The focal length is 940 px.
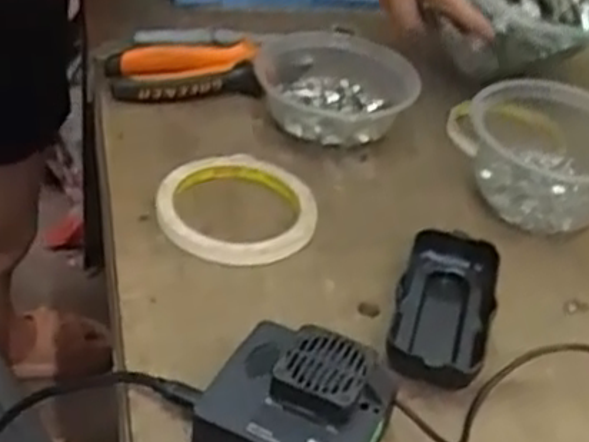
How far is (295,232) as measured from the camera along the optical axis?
1.838ft

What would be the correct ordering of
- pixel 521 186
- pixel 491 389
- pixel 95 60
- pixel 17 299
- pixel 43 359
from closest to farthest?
pixel 491 389
pixel 521 186
pixel 95 60
pixel 43 359
pixel 17 299

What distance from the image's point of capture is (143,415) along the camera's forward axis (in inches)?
17.95

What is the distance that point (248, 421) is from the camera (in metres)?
0.422

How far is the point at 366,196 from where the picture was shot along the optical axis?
1.999 feet

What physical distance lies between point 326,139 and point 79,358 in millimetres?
817

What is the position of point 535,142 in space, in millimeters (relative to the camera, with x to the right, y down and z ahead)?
(167, -55, 645)

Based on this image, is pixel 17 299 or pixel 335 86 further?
pixel 17 299

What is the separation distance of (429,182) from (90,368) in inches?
32.68

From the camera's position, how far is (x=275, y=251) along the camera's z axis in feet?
1.805

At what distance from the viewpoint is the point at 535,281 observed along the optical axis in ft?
1.835

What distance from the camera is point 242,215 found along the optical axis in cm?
58.2

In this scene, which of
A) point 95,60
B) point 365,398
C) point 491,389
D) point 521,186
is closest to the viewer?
point 365,398

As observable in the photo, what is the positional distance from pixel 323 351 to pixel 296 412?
0.104 feet

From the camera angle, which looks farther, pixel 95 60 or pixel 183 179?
pixel 95 60

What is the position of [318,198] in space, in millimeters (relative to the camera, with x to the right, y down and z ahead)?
(15, -15, 595)

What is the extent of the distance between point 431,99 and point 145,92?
0.211 metres

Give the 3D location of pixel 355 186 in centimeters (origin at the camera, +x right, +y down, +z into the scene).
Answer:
(4.0, -2.3, 61.8)

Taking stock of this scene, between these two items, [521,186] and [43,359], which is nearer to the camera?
[521,186]

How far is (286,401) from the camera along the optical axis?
0.428 metres

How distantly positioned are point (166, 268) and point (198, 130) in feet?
0.488

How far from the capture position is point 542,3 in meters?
0.678

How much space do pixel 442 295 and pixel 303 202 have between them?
0.104 m
